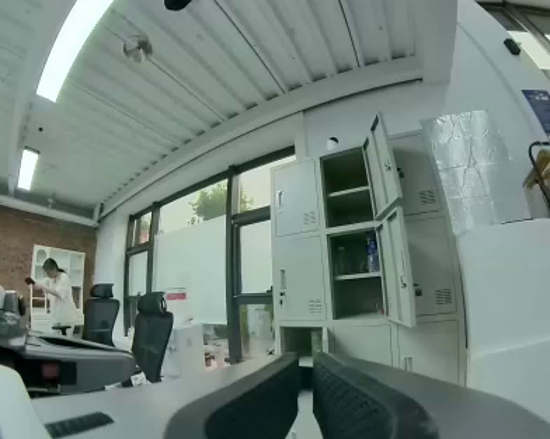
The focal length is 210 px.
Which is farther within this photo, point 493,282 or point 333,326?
point 333,326

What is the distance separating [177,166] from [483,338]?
3.298 metres

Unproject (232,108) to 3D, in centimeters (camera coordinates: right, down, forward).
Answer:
(-47.0, -117.9, 218.3)

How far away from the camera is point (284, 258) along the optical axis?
3.683 ft

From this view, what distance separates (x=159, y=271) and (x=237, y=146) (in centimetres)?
219.4

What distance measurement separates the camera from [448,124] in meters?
0.914

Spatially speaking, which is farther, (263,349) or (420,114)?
(263,349)

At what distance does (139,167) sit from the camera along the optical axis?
3.020m

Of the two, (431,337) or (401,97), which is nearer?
(431,337)

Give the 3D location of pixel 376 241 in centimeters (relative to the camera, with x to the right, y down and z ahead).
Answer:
(50.5, 10.5, 97.5)

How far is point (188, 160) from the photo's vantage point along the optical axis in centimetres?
267.3

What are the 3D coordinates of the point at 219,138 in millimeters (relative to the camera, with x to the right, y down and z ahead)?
(-627, -913, 2347)

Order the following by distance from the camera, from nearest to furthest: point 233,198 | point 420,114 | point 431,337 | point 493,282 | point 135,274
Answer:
1. point 493,282
2. point 431,337
3. point 420,114
4. point 233,198
5. point 135,274

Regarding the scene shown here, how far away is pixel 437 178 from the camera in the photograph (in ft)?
2.709

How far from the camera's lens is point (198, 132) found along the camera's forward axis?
2.494m

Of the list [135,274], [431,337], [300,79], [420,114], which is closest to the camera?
[431,337]

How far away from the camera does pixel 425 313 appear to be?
0.699 meters

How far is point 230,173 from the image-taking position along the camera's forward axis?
8.648ft

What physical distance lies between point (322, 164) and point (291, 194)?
9.63 inches

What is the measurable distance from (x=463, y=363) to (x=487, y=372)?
110 mm

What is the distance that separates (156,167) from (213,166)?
0.984 metres

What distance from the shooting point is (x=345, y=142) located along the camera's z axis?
1.649 meters

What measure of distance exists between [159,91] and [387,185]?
2217mm
